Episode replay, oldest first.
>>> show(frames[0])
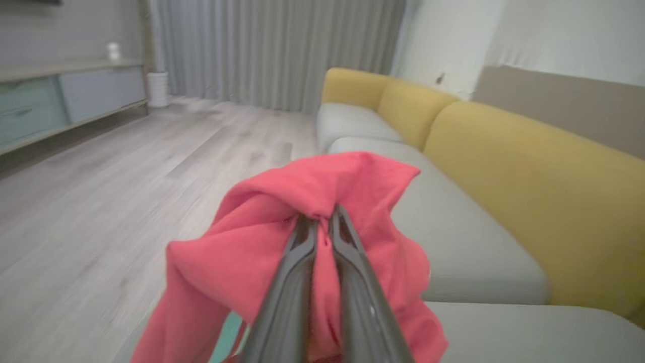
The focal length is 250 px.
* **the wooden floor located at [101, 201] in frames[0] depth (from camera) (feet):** 3.8
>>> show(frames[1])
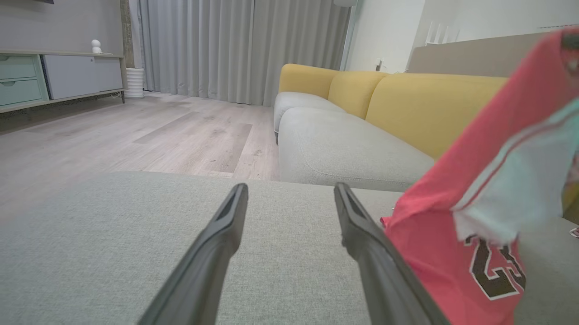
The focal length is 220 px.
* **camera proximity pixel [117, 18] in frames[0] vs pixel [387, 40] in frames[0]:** pixel [117, 18] in frames[0]
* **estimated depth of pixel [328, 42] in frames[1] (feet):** 10.5
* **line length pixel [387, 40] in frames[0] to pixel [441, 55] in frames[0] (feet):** 4.2
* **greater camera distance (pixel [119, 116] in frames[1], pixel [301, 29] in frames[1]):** pixel [301, 29] in frames[1]
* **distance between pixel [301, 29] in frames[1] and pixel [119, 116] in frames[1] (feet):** 8.4
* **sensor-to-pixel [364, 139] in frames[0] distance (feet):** 4.9
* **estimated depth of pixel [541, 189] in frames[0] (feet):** 2.6
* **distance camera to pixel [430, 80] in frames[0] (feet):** 7.2
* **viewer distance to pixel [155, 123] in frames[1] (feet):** 6.0
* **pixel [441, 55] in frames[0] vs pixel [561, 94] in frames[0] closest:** pixel [561, 94] in frames[0]
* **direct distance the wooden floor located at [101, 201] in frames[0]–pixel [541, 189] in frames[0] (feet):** 6.0
